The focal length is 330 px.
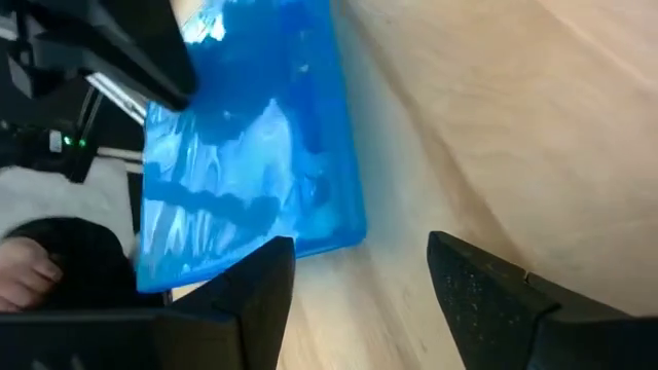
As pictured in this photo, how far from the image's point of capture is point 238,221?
0.14 metres

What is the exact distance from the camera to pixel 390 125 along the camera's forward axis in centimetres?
13.6

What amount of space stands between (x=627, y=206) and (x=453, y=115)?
56mm

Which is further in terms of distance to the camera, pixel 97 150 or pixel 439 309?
pixel 97 150

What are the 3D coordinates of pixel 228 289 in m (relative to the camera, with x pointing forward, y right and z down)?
(0.067, -0.020, 0.020)

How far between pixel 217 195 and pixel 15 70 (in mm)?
157

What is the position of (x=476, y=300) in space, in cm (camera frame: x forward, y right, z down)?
(7.8, 3.5, 2.7)

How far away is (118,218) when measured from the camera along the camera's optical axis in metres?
2.00

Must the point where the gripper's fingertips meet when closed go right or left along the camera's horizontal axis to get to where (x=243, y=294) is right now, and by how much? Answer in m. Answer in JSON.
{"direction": "left", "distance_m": 0.027}

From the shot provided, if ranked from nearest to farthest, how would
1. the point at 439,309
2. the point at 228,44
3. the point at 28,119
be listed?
the point at 439,309, the point at 228,44, the point at 28,119

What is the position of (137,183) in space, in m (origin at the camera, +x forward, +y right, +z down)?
(2.186, -1.272, -0.027)

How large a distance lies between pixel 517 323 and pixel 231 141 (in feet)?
0.45

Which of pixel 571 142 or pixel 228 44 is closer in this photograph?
pixel 571 142

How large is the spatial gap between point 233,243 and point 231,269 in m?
0.07

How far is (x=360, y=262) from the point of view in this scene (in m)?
0.14

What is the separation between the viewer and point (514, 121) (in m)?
0.10

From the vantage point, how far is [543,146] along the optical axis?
97mm

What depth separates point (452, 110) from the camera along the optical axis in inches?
4.67

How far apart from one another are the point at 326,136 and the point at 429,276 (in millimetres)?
63

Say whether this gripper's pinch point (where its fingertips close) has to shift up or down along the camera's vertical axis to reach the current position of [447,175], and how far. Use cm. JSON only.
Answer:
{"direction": "up", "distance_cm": 2.3}

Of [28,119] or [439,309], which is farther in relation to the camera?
[28,119]

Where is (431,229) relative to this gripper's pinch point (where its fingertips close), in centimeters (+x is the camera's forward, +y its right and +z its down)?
(0.9, 2.5, -0.4)

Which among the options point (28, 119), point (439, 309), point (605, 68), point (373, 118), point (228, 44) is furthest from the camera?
point (28, 119)

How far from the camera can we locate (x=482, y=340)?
0.08 metres

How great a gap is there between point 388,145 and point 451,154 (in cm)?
2.8

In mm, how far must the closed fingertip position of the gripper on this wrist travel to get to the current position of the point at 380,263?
27

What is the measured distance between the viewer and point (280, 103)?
0.14m
